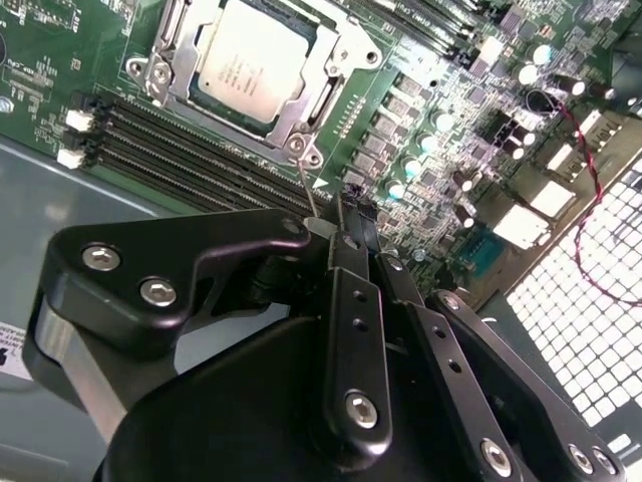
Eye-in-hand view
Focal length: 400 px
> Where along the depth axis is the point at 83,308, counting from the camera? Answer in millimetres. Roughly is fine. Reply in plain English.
I'd say 66 mm.
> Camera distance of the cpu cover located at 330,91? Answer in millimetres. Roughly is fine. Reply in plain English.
186 mm from the camera.
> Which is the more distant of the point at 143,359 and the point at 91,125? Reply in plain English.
My answer is the point at 91,125.
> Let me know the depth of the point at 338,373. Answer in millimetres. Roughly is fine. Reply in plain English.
68 mm from the camera.
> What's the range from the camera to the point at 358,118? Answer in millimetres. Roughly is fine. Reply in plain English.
Maybe 195 mm.
